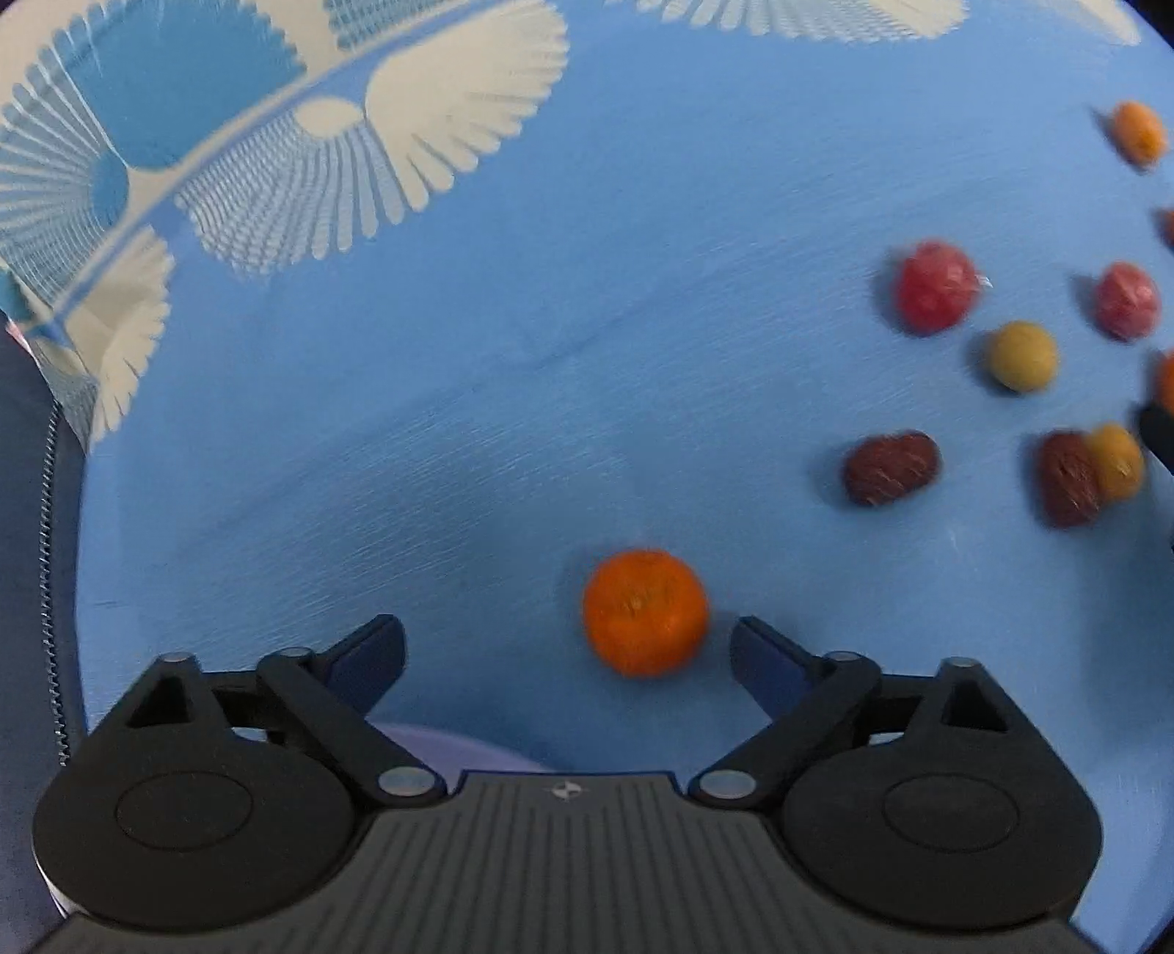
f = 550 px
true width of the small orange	3.6 centimeters.
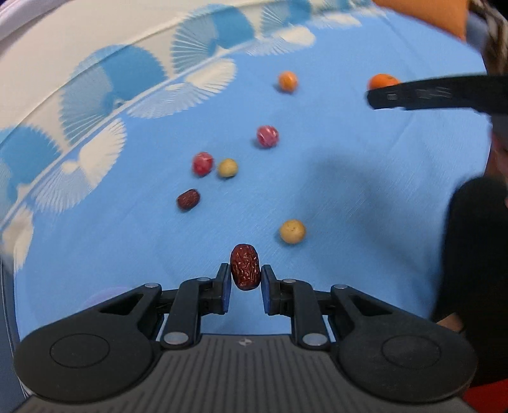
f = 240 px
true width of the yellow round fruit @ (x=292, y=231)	2.7 centimeters.
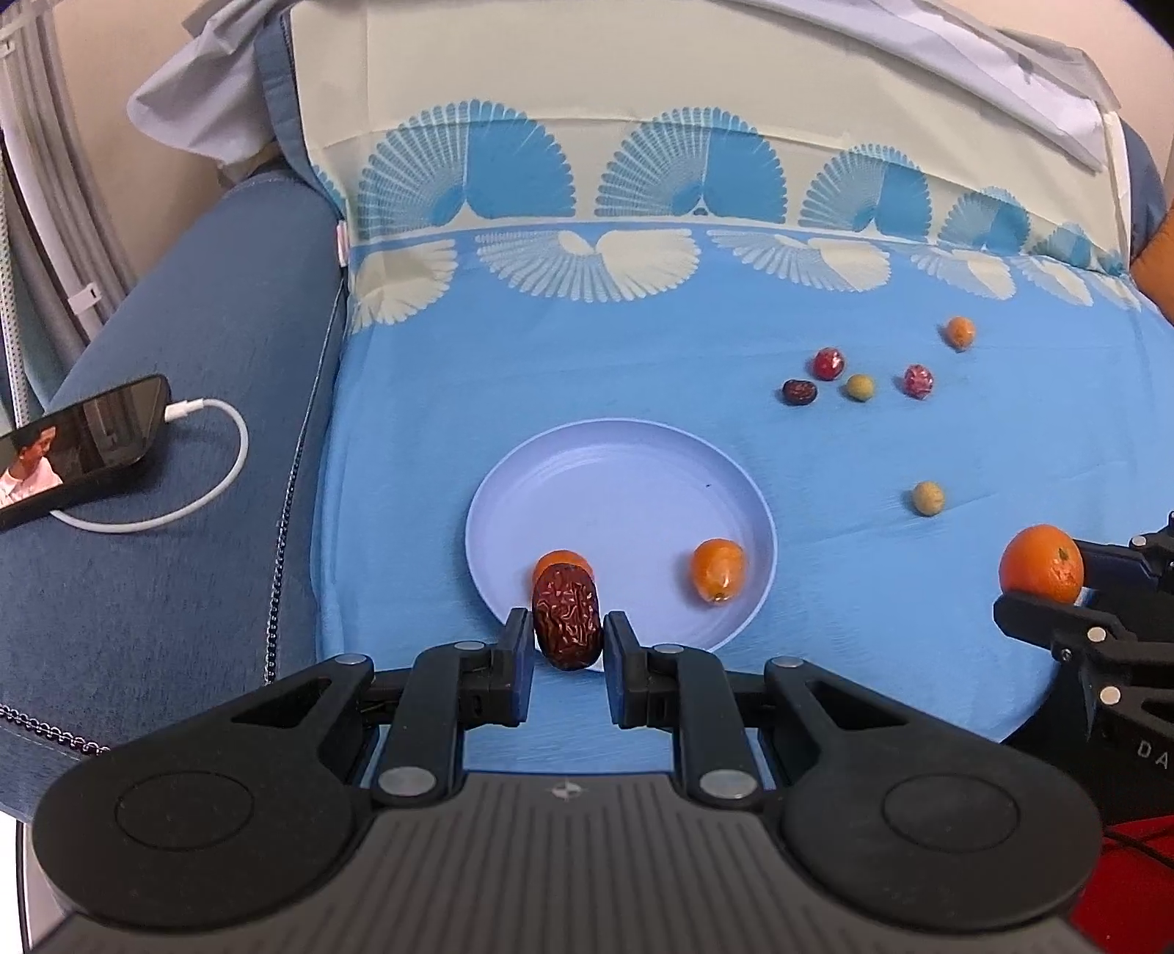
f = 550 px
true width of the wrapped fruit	3.7 centimeters.
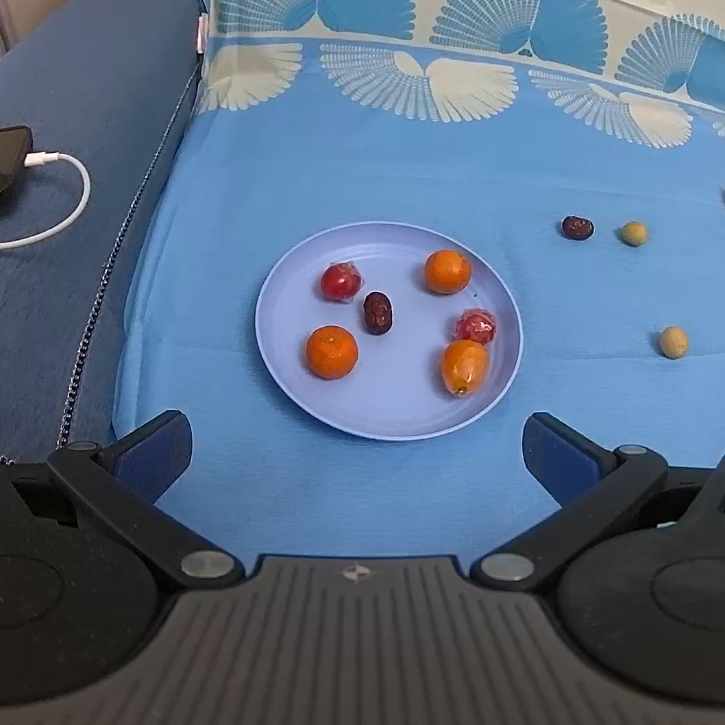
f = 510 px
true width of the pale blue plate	19.7 centimeters.
